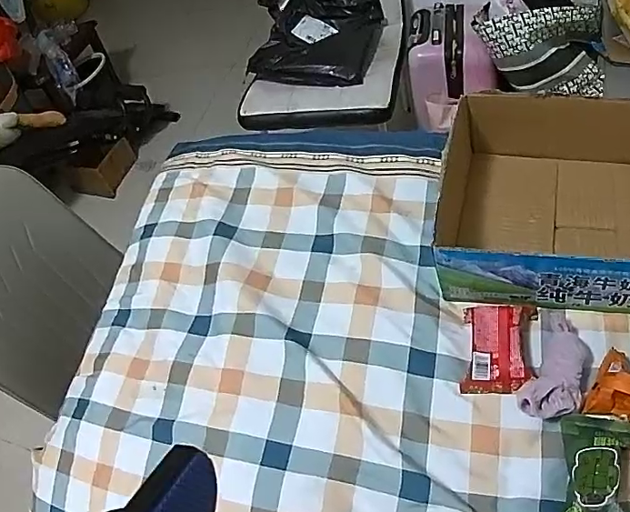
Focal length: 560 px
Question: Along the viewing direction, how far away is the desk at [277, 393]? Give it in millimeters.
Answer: 619 mm

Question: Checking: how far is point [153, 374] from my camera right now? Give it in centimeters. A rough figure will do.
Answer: 69 cm

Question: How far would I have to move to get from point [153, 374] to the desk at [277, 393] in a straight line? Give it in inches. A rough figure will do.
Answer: 7 in

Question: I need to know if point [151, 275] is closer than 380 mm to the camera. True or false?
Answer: False

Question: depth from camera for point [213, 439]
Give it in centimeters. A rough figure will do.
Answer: 60 cm

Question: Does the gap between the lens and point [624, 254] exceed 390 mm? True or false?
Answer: True

